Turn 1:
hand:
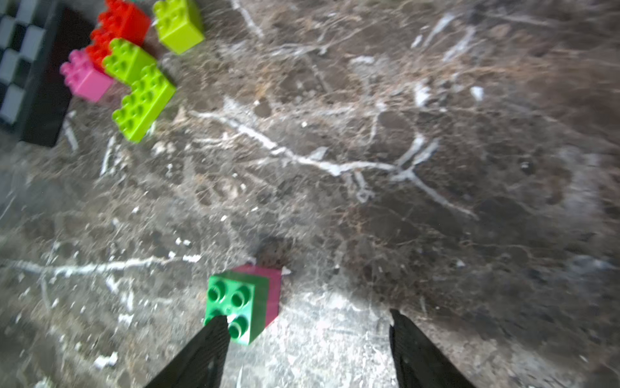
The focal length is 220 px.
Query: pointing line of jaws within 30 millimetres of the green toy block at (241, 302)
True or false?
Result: false
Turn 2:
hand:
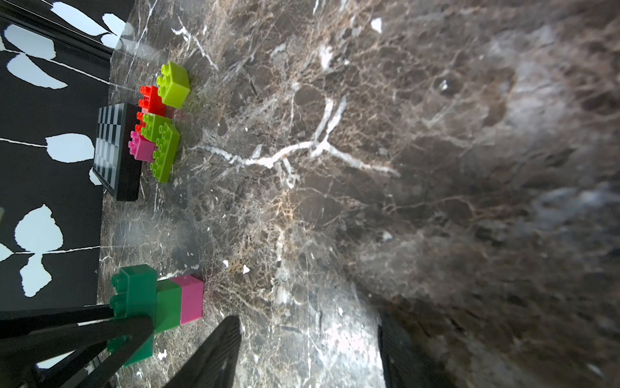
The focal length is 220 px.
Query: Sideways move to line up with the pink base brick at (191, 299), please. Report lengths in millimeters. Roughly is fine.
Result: left 107
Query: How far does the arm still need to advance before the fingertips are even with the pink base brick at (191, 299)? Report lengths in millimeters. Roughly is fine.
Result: 76
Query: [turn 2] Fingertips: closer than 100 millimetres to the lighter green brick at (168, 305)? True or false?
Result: false
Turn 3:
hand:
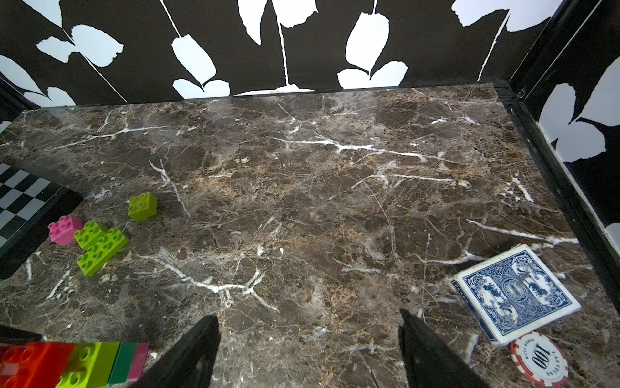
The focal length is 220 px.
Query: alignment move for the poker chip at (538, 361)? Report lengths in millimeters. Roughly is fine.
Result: right 220, then down 133
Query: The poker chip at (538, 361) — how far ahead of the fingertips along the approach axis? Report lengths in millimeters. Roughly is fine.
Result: 60
